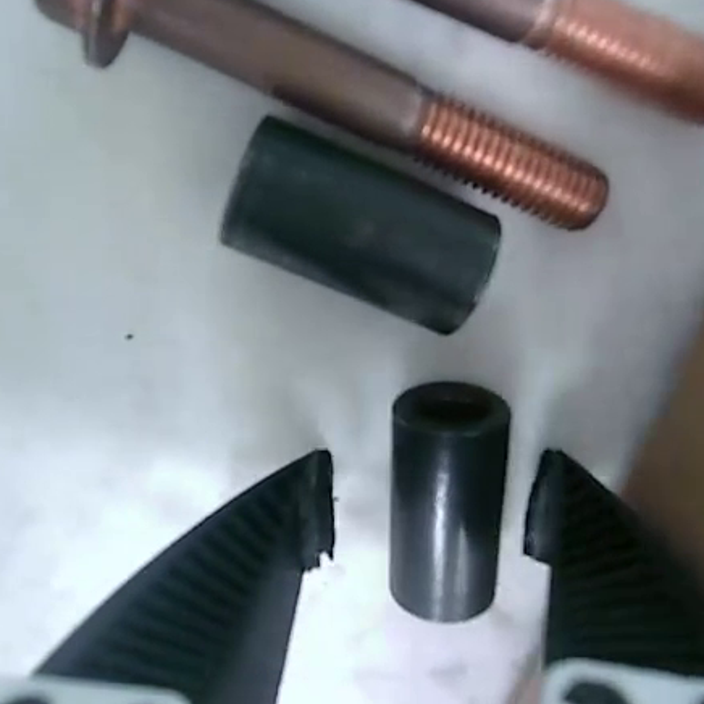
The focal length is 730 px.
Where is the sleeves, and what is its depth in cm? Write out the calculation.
Pixel: (362, 226)
Opposite edges: (237, 175), (488, 283)
Size in the image = sqrt((488 - 237)**2 + (283 - 175)**2) = 273 px
Physical size ~ 4.3 cm
Depth = focal length * physical size / size in the image = 730 * 4.3 / 273 = 11.5 cm
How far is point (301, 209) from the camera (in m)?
0.112
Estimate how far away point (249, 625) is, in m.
0.094
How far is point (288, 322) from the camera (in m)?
0.134
